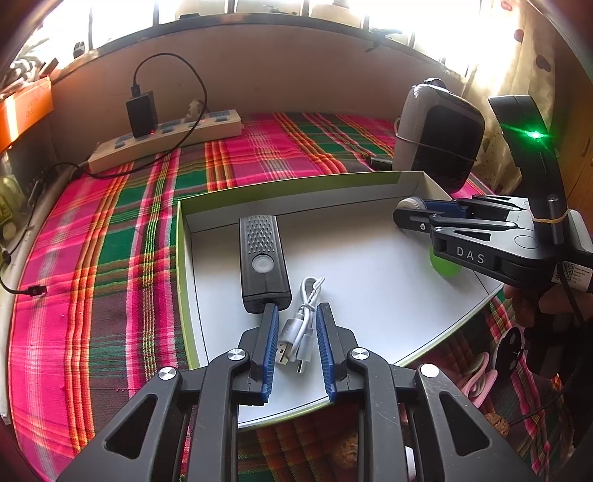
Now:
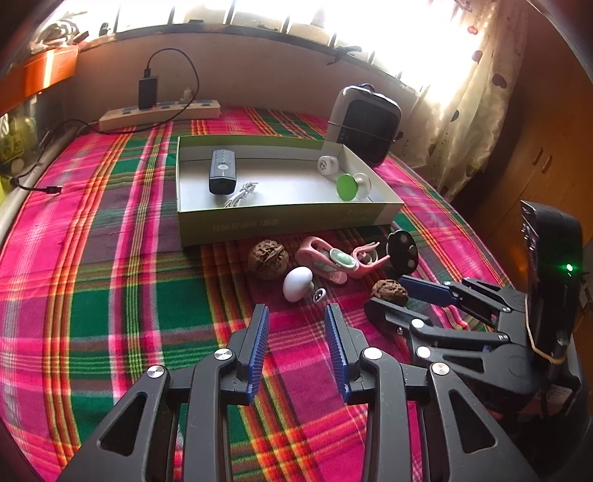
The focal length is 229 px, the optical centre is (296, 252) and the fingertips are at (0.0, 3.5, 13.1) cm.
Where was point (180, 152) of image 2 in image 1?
[190, 222]
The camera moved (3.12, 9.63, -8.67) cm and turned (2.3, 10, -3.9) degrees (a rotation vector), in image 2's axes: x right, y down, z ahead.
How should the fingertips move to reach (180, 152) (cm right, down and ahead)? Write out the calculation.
In image 1: (190, 222)
Lens distortion: too large to triangulate
Depth: about 23.1 cm
Right of the camera: about -13.9 cm
Down from the camera: about -11.9 cm
Offset = (right, down, depth) - fingertips = (-13.9, -11.9, 23.1) - (0.0, 3.5, 13.1) = (-13.9, -15.4, 10.0) cm
Between the fingers? no
